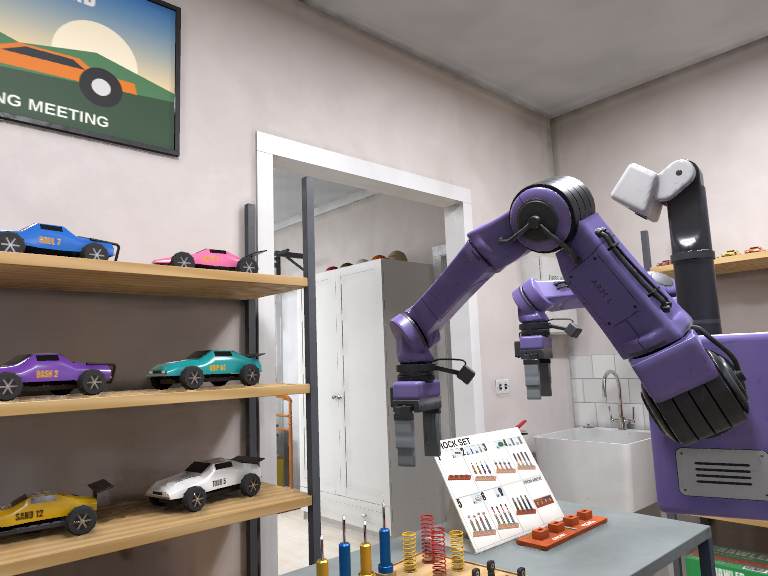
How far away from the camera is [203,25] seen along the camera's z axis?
88.13 inches

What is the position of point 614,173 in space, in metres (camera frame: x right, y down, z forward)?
(1.457, -0.724, 3.602)

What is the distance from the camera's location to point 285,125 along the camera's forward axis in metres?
2.45

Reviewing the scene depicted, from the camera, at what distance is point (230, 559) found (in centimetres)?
204.8

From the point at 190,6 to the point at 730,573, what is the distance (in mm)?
3404

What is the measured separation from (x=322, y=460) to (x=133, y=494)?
2.99 meters

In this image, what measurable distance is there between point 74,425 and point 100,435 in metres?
0.09

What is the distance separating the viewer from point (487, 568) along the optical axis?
4.126ft

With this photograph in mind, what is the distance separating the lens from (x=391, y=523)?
408.0 cm

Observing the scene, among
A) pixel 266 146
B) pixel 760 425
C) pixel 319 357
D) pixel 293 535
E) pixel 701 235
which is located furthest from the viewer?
pixel 319 357

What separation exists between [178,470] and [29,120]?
4.033 ft

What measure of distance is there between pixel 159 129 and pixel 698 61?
2964mm

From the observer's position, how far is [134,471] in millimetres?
1867

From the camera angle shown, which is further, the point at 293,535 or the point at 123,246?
the point at 293,535

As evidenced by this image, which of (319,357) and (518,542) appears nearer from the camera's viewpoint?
(518,542)

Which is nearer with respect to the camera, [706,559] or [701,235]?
[701,235]

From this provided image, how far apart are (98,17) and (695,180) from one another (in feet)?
6.43

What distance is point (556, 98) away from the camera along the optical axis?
366.0 centimetres

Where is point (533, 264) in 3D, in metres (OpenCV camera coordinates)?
(0.904, -0.142, 3.444)

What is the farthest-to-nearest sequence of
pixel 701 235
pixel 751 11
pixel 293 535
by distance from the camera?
pixel 293 535 > pixel 751 11 > pixel 701 235

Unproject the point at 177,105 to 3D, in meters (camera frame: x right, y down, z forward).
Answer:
(-0.763, -0.674, 2.105)

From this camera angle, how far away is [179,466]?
1967 mm

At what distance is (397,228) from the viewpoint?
16.612 feet
